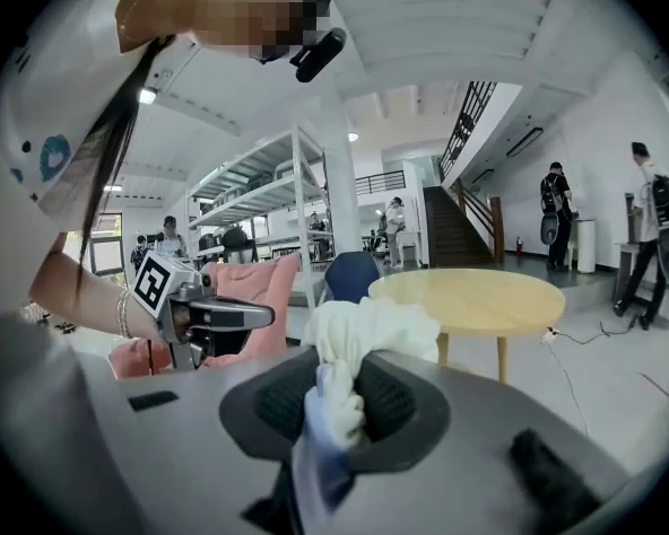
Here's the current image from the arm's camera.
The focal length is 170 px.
Next: the point at (x=208, y=142) or the point at (x=403, y=129), which is closer to the camera? -> the point at (x=208, y=142)
farther from camera: the point at (x=225, y=150) or the point at (x=379, y=157)? -> the point at (x=379, y=157)
Which of the point at (x=381, y=145) and the point at (x=316, y=183) is at the front, depth-wise? -> the point at (x=316, y=183)
